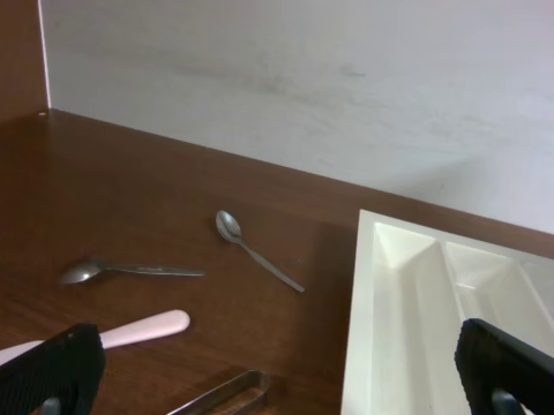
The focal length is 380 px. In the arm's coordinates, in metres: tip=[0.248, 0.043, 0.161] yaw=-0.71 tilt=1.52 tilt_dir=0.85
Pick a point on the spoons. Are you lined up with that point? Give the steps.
Spoons: at (126, 271)
Spot straight below the gripper: below the image
Error right in the image: about -0.119 m
Error up in the image: about 0.213 m
Image right, in the arm's axes = (cos(yaw), sin(yaw)) = (cos(-0.71), sin(-0.71)) = (0.758, -0.652)
Image up, in the arm's axes = (-sin(yaw), cos(yaw)) = (0.652, 0.758)
Move = error right * image right + error up * image up = -0.119 * (0.758, -0.652) + 0.213 * (0.652, 0.758) = (0.049, 0.239) m
New position = tip + move = (0.248, 0.043) + (0.049, 0.239) = (0.297, 0.282) m
Length of the move = sqrt(0.049^2 + 0.239^2) = 0.244 m
Lined up (within 0.02 m)? 0.244 >= 0.02, so no
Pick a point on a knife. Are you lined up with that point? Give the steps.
Knife: at (133, 336)
Spot straight below the gripper: below the image
Error right in the image: about -0.086 m
Error up in the image: about 0.136 m
Image right, in the arm's axes = (cos(yaw), sin(yaw)) = (cos(-0.71), sin(-0.71)) = (0.758, -0.652)
Image up, in the arm's axes = (-sin(yaw), cos(yaw)) = (0.652, 0.758)
Move = error right * image right + error up * image up = -0.086 * (0.758, -0.652) + 0.136 * (0.652, 0.758) = (0.023, 0.159) m
New position = tip + move = (0.248, 0.043) + (0.023, 0.159) = (0.271, 0.202) m
Length of the move = sqrt(0.023^2 + 0.159^2) = 0.161 m
Lined up (within 0.02 m)? 0.161 >= 0.02, so no
